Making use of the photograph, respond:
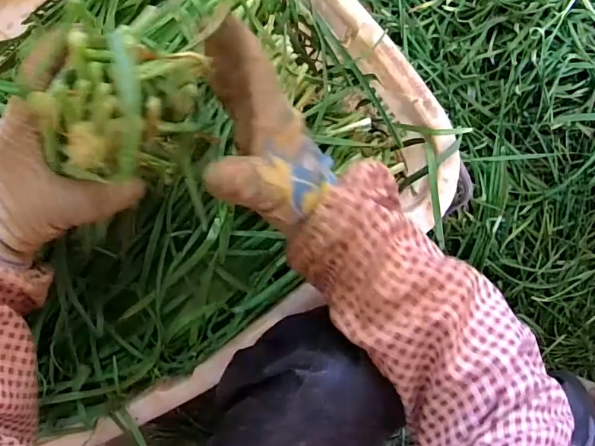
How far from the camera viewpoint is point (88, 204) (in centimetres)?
24.1

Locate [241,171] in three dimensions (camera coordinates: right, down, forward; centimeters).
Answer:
(-2.9, -2.7, 24.2)

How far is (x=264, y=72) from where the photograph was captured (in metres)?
0.288

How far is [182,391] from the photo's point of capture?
39.7 cm

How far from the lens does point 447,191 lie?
0.422 m

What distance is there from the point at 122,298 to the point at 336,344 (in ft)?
0.761

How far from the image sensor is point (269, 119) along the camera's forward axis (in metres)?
0.289

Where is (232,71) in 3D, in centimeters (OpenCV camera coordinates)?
(-4.1, -10.0, 29.8)

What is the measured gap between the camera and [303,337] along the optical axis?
0.349 m

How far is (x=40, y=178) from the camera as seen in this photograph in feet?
0.759

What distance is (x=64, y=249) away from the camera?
0.975ft

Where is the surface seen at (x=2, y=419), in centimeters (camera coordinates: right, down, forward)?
(-19.5, 15.1, 26.4)

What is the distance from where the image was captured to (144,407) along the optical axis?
0.394 metres
